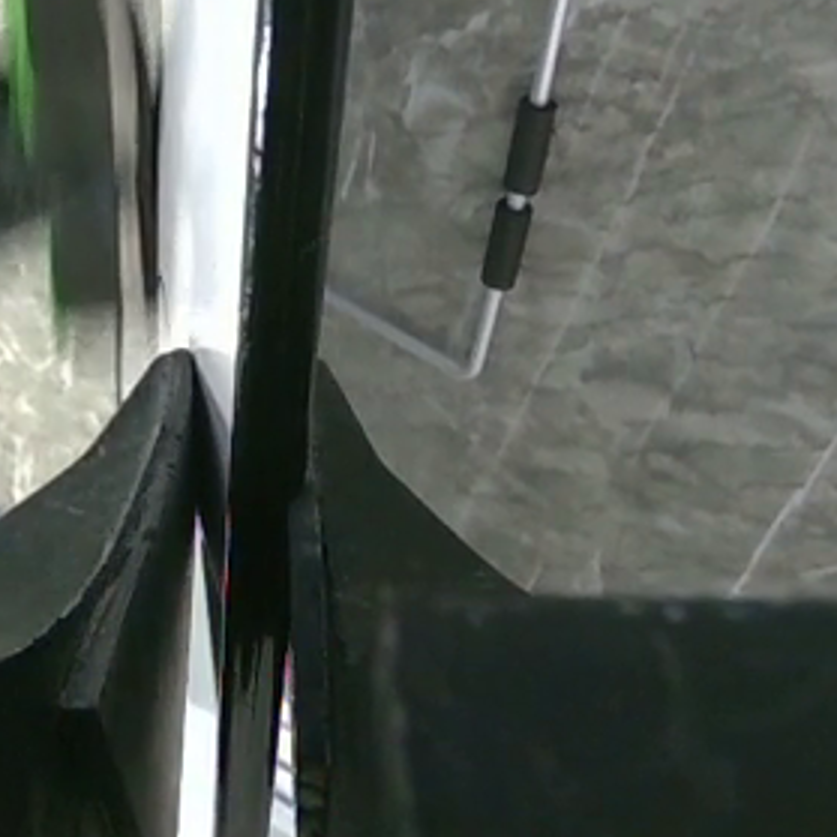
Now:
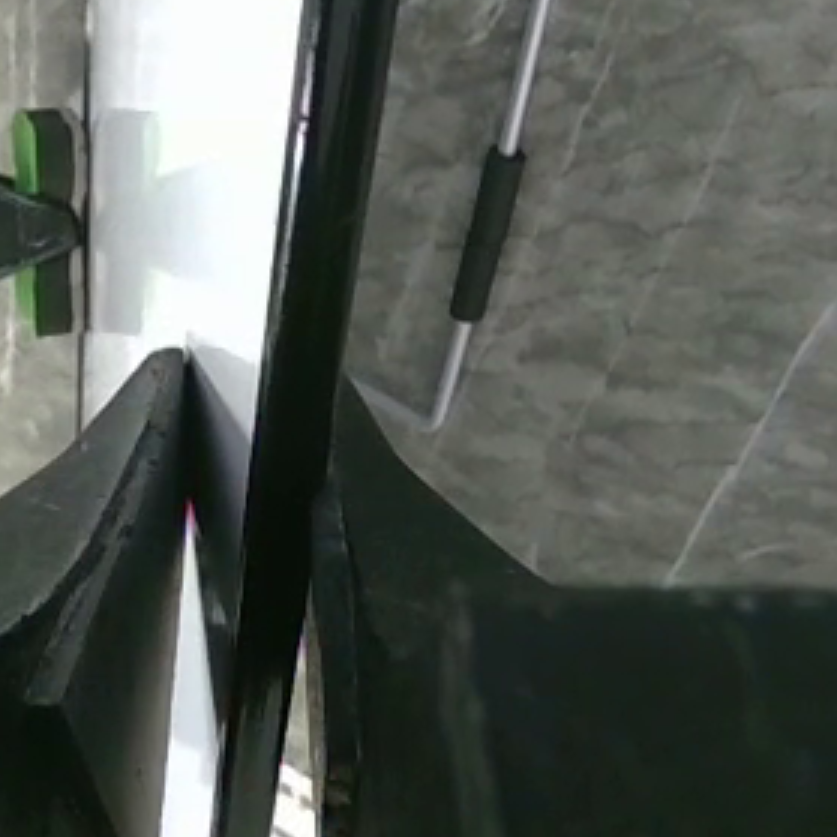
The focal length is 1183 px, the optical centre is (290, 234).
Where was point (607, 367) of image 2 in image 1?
[671, 389]
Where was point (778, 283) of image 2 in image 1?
out of view
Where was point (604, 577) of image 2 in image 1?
[668, 587]
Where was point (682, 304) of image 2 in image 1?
[749, 333]
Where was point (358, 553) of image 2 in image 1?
on the gripper
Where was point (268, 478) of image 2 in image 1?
on the gripper
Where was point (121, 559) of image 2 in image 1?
on the gripper
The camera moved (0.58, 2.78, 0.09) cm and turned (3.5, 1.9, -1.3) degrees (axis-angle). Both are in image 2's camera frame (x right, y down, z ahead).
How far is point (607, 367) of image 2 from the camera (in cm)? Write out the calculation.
Match in image 1: (671, 389)
Lens distortion: small
Corrected for the turn = (671, 389) rotated by (-3.5, -1.9, 1.3) degrees = (627, 469)
Disparity in y = 469 - 367 = 102 px
Pixels from centre = 469 - 234 = 235 px
Depth = (focal length * move down - pixels from centre * move ahead) / disparity = (1183 * 2.78 - 235 * 0.09) / 102 = (3288.74 - 21.15) / 102 = 3267.59 / 102 = 32.0 cm
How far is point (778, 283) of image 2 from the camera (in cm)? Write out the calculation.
Match in image 1: out of view, so can't triangulate
Depth by eye ~ 28.0 cm
